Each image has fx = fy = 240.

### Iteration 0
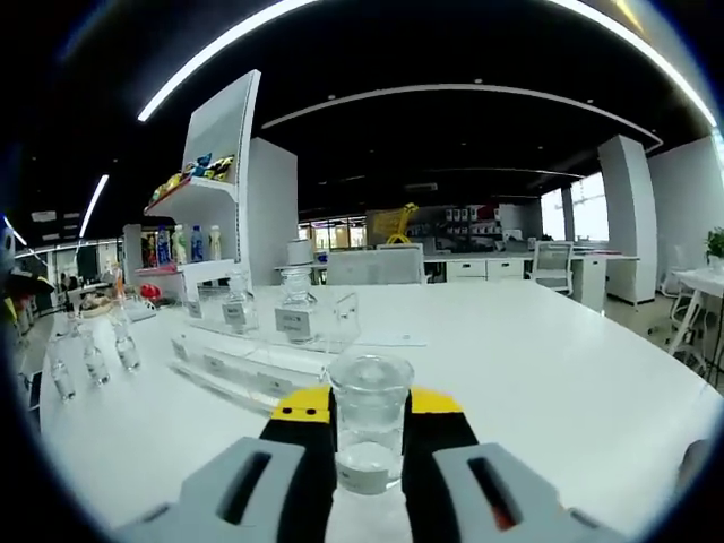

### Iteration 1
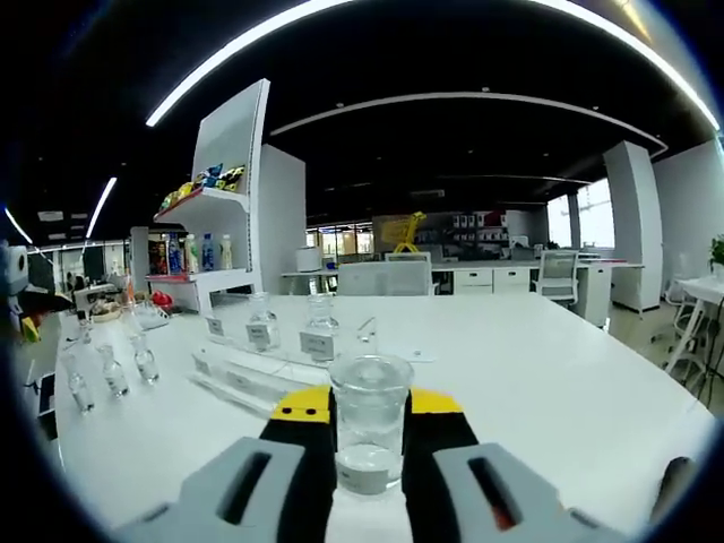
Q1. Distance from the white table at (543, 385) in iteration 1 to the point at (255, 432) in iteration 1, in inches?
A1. around 17 in

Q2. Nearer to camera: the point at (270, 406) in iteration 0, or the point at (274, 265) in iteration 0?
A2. the point at (270, 406) in iteration 0

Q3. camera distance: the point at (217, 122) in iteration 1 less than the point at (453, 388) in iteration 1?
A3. nope

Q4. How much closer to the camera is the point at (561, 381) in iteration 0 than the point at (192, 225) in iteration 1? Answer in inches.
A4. 38 in

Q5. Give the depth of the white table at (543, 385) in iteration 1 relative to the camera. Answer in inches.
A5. around 11 in

